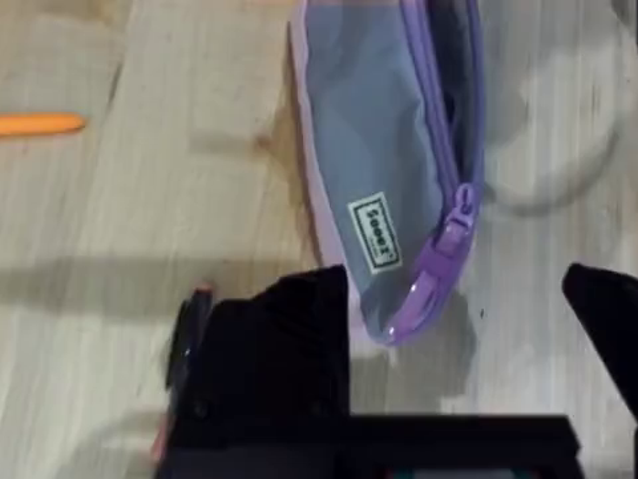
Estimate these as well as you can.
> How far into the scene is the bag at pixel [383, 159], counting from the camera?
~24.3 cm
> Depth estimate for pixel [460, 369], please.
~30.7 cm
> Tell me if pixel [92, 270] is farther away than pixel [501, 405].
No
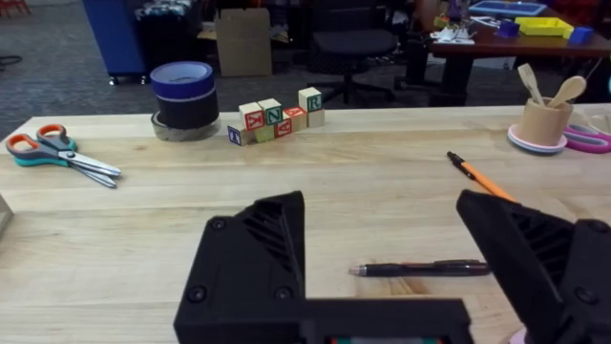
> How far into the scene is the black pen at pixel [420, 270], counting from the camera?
~35.2 cm
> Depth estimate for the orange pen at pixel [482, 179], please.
~46.9 cm
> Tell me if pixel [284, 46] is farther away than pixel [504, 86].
Yes
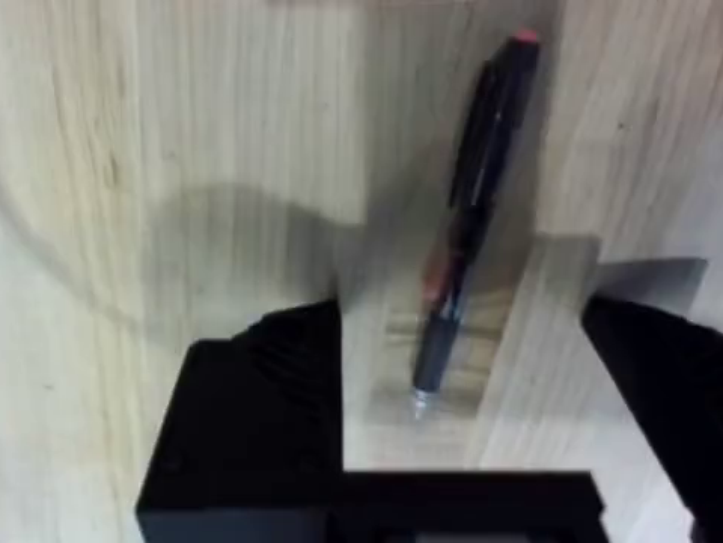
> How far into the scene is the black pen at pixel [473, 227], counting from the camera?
~18.9 cm
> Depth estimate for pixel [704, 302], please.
~21.1 cm
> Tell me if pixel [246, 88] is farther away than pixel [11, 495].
No
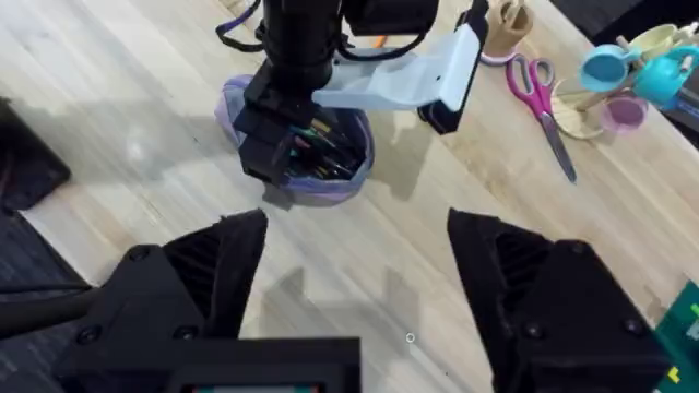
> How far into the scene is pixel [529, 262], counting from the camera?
~14.2 cm
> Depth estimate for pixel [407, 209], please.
~54.5 cm
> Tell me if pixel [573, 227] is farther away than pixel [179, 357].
Yes
